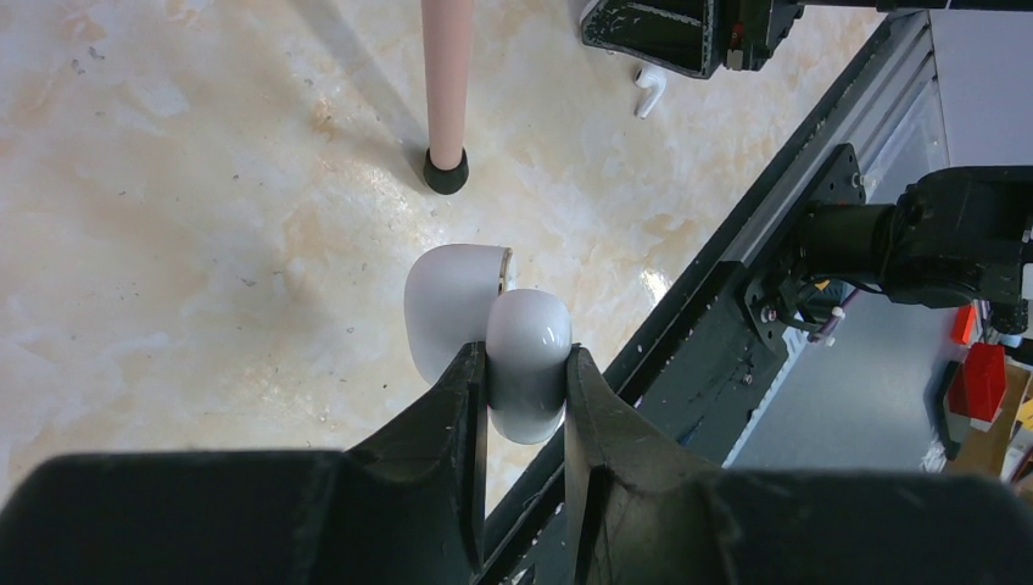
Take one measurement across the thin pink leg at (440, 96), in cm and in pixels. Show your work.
Real size ≈ 1.3 cm
Opposite edges: (426, 96), (465, 96)
Size in the image = 465 − 426 = 39 px
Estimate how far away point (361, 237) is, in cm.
23.1
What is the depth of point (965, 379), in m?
0.71
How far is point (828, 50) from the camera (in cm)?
44.3
